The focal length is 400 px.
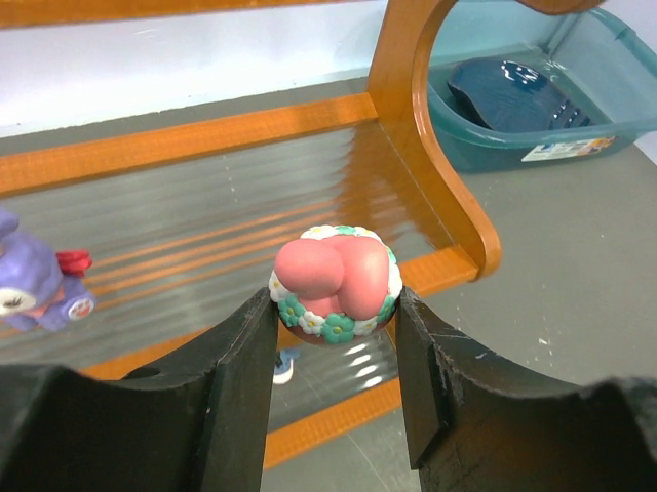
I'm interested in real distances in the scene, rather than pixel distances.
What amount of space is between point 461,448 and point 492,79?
0.550 meters

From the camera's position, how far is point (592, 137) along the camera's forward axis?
0.438 meters

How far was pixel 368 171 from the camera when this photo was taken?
251mm

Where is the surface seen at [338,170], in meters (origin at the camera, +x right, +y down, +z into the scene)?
(0.003, -0.047, 0.248)

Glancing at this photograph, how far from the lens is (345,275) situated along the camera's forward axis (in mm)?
113

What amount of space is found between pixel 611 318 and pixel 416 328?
0.399m

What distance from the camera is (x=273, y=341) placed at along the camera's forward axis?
0.429 feet

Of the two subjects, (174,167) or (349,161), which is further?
(349,161)

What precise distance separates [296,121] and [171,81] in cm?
29.3

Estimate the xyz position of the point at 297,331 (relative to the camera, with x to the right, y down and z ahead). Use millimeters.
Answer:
(-12, 27, 128)

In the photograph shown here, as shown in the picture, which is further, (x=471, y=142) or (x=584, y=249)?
(x=584, y=249)

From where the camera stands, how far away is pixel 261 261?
0.209 m

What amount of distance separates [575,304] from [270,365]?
0.387m

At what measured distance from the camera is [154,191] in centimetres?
21.9

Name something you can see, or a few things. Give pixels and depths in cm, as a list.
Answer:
- orange shelf (431,154): 23.2 cm
- purple bunny (36,287): 14.2 cm

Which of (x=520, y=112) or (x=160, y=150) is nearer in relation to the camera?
(x=160, y=150)

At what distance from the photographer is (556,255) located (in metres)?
0.433

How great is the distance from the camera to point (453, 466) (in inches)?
2.86
